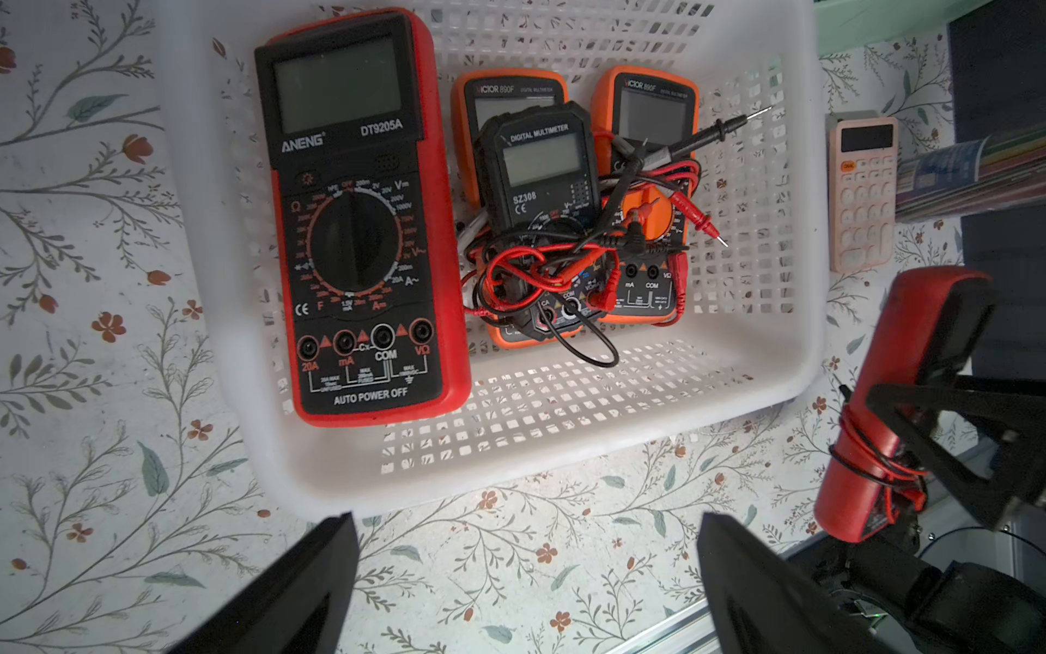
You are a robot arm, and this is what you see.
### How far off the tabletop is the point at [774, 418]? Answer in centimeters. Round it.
Its height is 0cm.

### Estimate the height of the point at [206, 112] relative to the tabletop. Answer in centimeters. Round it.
It's 10cm up.

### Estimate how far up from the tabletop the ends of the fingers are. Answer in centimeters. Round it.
The drop is 20cm.

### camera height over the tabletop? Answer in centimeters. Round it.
It's 29cm up.

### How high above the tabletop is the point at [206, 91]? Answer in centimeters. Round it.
It's 10cm up.

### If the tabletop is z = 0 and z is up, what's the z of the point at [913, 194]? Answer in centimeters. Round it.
Its height is 2cm.

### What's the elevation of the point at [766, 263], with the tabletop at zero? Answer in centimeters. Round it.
It's 7cm up.

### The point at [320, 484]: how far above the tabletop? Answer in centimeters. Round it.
It's 10cm up.

